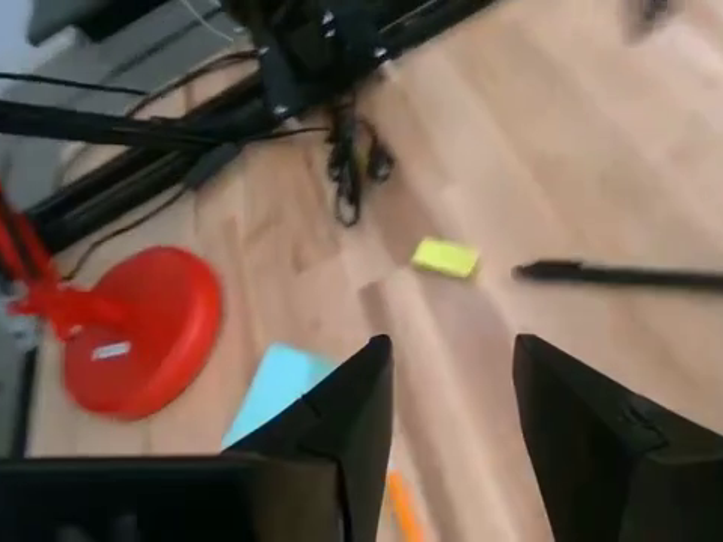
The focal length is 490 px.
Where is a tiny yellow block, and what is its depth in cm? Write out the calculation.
Pixel: (443, 256)
Edges: (415, 249), (475, 266)
Apparent span = sqrt((475 - 415)^2 + (266 - 249)^2) = 62 px
Actual span: about 4.5 cm
Depth = focal length * actual span / apparent span = 490 * 4.5 / 62 = 35.6 cm
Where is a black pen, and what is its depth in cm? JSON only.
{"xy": [547, 270], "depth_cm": 31.0}
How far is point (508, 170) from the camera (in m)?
0.36
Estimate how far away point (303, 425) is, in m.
0.07
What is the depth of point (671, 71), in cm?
35.1
